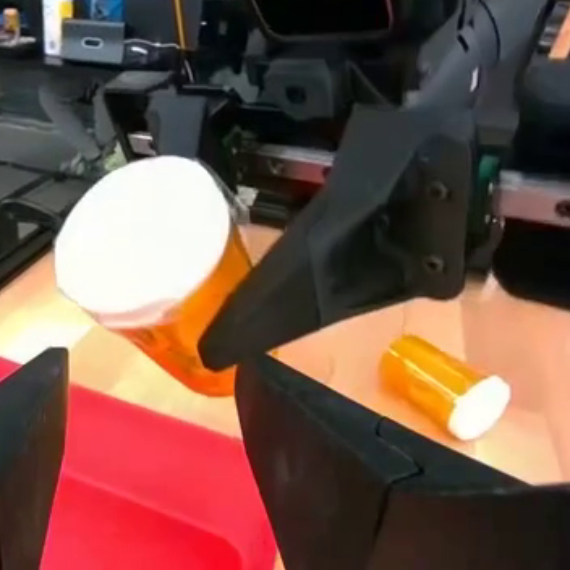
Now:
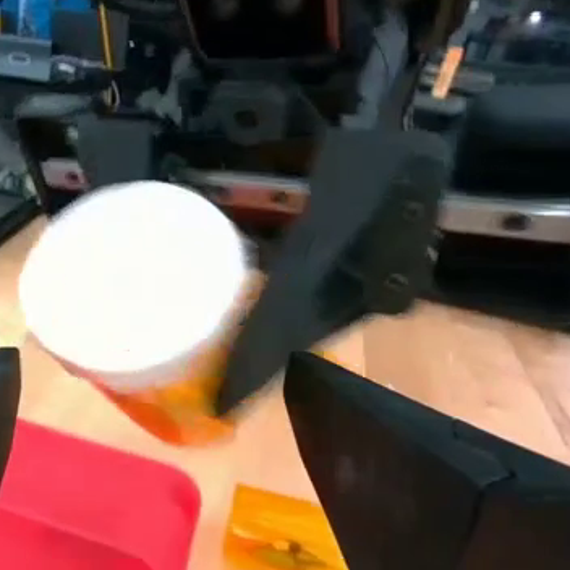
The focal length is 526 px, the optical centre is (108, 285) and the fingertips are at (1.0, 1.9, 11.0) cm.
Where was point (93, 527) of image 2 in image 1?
[176, 504]
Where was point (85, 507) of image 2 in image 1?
[168, 484]
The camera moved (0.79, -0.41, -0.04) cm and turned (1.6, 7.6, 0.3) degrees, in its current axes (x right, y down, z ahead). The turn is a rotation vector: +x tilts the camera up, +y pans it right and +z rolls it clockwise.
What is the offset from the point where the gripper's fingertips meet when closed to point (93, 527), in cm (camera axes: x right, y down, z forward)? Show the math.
Match in image 1: (176, 504)
Lens distortion: small, but the shift is too small to rely on once the turn is undone
Depth ~ 28.9 cm
Right of the camera = (x - centre x) * depth / focal length = (93 - 108) * 28.9 / 526 = -0.8 cm
Down from the camera = (y - centre y) * depth / focal length = (527 - 285) * 28.9 / 526 = 13.3 cm
From the fingertips = (right, down, depth) - fingertips = (-0.8, 13.3, 28.9) - (1.0, 1.9, 11.0) = (-1.8, 11.4, 17.9) cm
Would the fingertips close on that exact spot? no
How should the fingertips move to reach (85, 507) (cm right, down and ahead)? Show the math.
Match in image 1: (168, 484)
Lens distortion: small, but the shift is too small to rely on once the turn is undone
Depth ~ 28.4 cm
Right of the camera = (x - centre x) * depth / focal length = (85 - 108) * 28.4 / 526 = -1.2 cm
Down from the camera = (y - centre y) * depth / focal length = (507 - 285) * 28.4 / 526 = 12.0 cm
From the fingertips = (right, down, depth) - fingertips = (-1.2, 12.0, 28.4) - (1.0, 1.9, 11.0) = (-2.2, 10.1, 17.4) cm
Would the fingertips close on that exact spot? no
